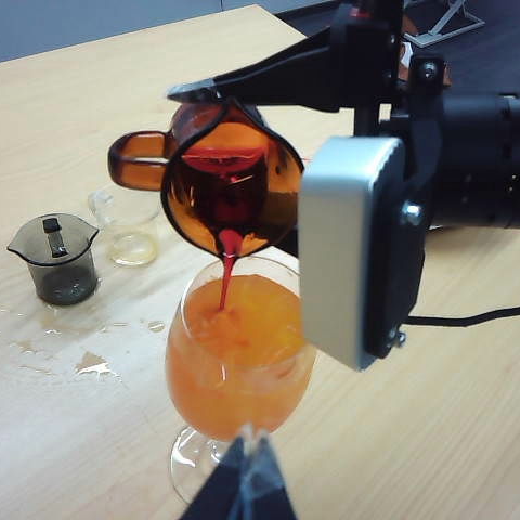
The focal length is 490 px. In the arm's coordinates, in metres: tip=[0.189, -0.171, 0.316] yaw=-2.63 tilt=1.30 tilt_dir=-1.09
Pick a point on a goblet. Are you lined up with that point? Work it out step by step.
Goblet: pixel (235, 352)
Spot straight below the gripper: below the picture
Error right in the picture ≈ -0.010 m
Error up in the picture ≈ 0.087 m
Picture right, in the arm's axes = (cos(yaw), sin(yaw)) = (cos(-2.63), sin(-2.63)) = (-0.872, -0.490)
Picture up, in the arm's axes = (-sin(yaw), cos(yaw)) = (0.490, -0.872)
Move = error right × picture right + error up × picture up = -0.010 × (-0.872, -0.490) + 0.087 × (0.490, -0.872) = (0.051, -0.071) m
New position = tip + move = (0.189, -0.171) + (0.051, -0.071) = (0.240, -0.242) m
Length of the move = √(0.051² + (-0.071)²) = 0.087 m
Lined up (within 0.02 m)? 0.087 ≥ 0.02, so no
